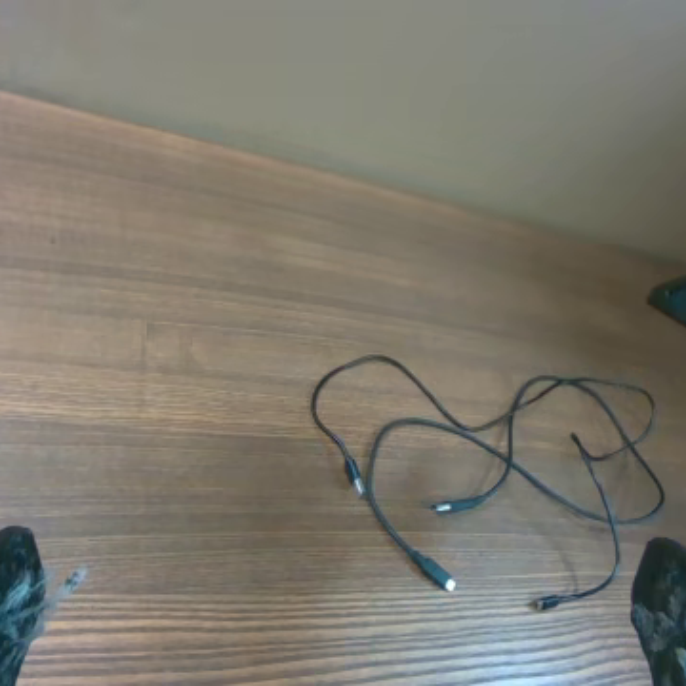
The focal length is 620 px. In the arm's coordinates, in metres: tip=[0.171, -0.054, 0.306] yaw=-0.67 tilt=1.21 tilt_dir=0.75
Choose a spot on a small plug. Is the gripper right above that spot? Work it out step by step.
Small plug: pixel (423, 561)
Spot straight below the gripper: below the picture
Offset right in the picture ≈ 0.198 m
Offset up in the picture ≈ 0.156 m
Picture right, in the arm's axes = (cos(yaw), sin(yaw)) = (cos(-0.67), sin(-0.67)) = (0.784, -0.621)
Picture up, in the arm's axes = (-sin(yaw), cos(yaw)) = (0.621, 0.784)
Move = offset right · picture right + offset up · picture up = 0.198 · (0.784, -0.621) + 0.156 · (0.621, 0.784) = (0.252, -0.001) m
New position = tip + move = (0.171, -0.054) + (0.252, -0.001) = (0.423, -0.055) m
Length of the move = √(0.252² + (-0.001)²) = 0.252 m
Lined up (within 0.02 m)? 0.252 ≥ 0.02, so no
